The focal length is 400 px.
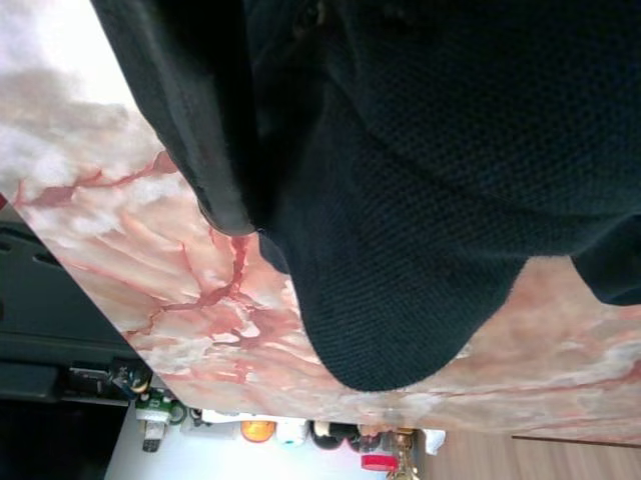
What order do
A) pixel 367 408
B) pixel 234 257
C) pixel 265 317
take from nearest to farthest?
pixel 234 257
pixel 265 317
pixel 367 408

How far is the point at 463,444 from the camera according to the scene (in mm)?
875

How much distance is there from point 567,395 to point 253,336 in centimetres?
41.4

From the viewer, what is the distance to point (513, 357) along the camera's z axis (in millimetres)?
426

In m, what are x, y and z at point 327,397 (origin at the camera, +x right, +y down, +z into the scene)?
(0.007, 0.219, 0.572)

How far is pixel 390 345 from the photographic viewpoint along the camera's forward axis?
0.207ft

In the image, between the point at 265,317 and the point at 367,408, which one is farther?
the point at 367,408

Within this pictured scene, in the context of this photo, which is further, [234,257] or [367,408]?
[367,408]

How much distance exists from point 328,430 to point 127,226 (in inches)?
38.94

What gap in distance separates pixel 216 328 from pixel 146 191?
0.650ft

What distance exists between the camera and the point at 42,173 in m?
0.23

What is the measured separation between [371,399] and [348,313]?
0.56 m

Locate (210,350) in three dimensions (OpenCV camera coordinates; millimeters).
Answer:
(-126, 119, 450)

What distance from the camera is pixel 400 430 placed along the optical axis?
1094 millimetres

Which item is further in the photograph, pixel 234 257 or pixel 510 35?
pixel 234 257

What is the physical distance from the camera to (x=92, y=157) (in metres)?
0.22

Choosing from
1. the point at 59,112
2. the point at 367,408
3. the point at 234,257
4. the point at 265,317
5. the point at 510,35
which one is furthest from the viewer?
the point at 367,408

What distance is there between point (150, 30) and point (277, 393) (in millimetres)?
564

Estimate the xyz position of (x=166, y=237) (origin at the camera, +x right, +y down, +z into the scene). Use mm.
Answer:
(-107, -5, 275)

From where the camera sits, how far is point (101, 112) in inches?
7.77

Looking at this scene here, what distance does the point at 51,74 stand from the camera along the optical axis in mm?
183

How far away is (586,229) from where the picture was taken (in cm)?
6.1

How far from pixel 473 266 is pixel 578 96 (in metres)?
0.03
